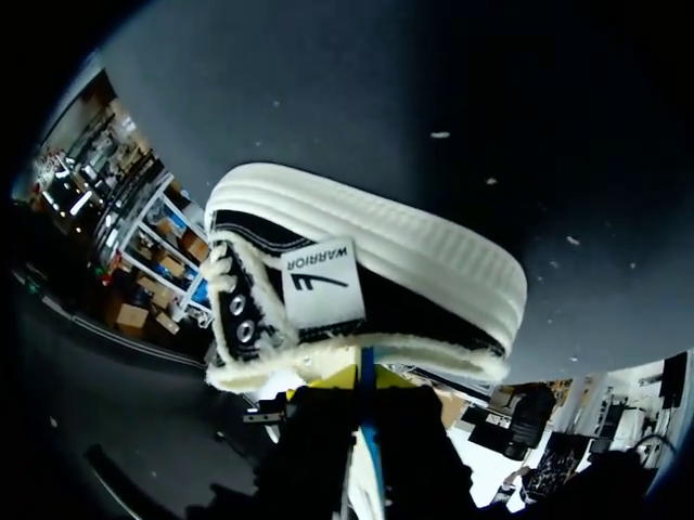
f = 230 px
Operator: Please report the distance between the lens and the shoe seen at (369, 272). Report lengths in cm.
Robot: 9.5 cm
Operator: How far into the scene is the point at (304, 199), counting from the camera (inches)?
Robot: 4.3 in
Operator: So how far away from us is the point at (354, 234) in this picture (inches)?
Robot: 3.9 in
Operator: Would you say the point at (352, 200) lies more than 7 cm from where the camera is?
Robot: yes
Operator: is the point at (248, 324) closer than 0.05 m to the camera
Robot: no
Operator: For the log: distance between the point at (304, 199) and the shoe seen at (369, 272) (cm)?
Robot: 5.2 cm
